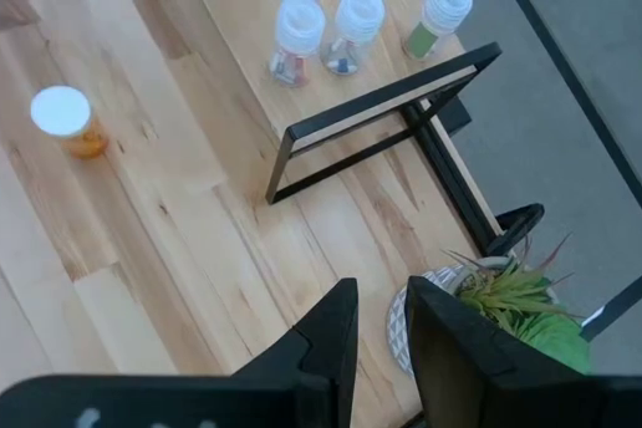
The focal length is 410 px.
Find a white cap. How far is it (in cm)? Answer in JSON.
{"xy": [59, 106], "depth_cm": 34.5}
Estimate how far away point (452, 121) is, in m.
0.833
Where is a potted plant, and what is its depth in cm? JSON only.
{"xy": [504, 288], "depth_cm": 31.9}
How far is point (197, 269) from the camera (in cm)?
41.2
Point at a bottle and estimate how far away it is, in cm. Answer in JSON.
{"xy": [352, 47], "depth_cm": 30.2}
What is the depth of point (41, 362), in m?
0.361
